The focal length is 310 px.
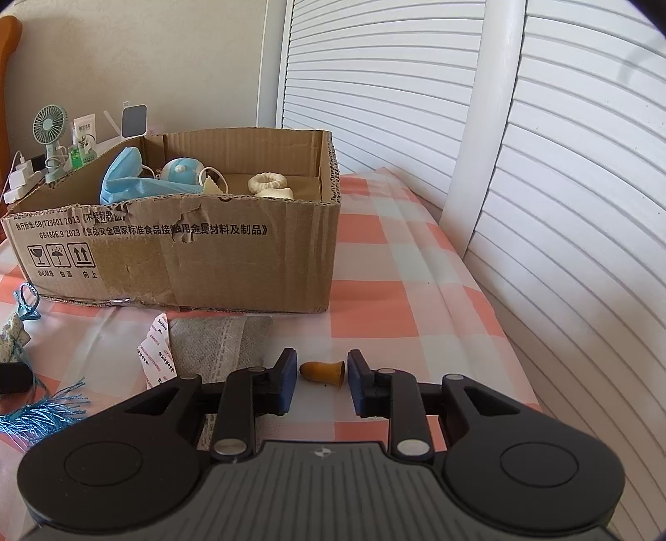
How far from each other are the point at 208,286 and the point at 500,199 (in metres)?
0.279

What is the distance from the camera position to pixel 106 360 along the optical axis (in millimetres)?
153

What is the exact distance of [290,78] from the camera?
748mm

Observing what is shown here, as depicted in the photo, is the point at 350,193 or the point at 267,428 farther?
the point at 350,193

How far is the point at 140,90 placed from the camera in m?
0.668

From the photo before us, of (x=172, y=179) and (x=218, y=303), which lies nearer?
(x=218, y=303)

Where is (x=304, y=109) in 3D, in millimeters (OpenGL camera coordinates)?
(-49, 458, -717)

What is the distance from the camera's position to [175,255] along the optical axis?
0.536ft

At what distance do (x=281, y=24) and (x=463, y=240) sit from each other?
880 millimetres

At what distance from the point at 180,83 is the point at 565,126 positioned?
95.6 cm

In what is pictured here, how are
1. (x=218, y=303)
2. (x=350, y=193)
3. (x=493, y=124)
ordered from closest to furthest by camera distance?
(x=218, y=303), (x=493, y=124), (x=350, y=193)

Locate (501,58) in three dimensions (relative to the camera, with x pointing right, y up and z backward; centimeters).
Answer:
(17.4, 22.2, -20.3)

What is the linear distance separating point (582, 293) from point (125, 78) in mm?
1097

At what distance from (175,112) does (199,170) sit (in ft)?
2.383

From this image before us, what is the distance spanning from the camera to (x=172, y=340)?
160 mm

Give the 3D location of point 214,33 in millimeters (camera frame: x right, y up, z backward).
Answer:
(-324, 751, -654)

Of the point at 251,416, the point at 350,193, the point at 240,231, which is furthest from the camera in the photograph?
the point at 350,193

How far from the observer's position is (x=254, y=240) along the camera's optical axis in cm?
16.0

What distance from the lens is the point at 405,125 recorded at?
41.7cm

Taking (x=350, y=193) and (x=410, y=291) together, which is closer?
(x=410, y=291)

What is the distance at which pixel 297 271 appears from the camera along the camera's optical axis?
17.4 cm

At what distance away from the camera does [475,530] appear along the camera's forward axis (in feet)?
0.111

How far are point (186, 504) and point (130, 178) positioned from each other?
254mm
